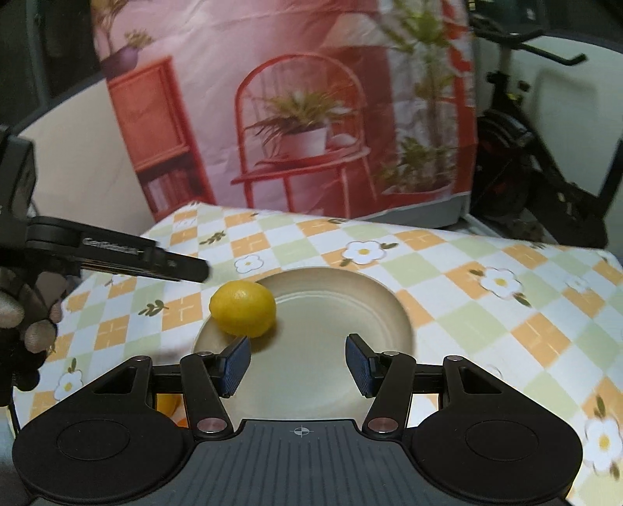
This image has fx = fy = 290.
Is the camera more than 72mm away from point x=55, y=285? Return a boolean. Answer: true
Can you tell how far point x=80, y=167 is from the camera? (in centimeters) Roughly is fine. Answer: 90cm
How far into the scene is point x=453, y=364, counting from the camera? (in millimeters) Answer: 84mm
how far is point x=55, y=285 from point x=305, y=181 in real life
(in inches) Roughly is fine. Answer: 33in
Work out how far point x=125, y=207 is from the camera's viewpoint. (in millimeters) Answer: 1058mm
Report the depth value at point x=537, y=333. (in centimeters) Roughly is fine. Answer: 21cm
